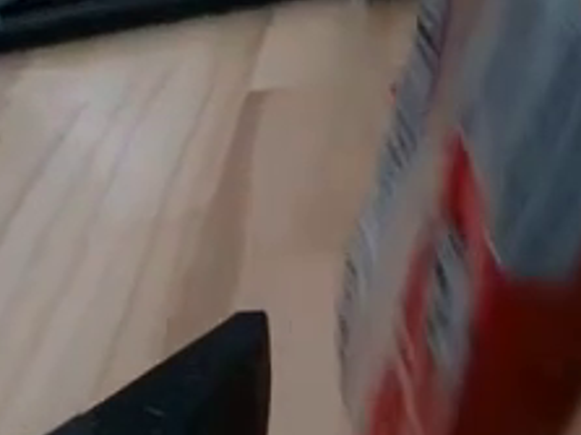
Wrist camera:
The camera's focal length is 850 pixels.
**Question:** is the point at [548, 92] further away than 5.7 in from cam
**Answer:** No

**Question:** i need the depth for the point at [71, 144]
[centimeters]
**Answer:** 50.5 cm

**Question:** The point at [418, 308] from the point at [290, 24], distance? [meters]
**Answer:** 0.465 m

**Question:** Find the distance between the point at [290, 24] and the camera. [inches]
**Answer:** 21.7 in

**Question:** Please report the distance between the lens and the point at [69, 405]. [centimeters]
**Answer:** 33.3 cm

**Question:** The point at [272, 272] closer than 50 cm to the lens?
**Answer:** Yes

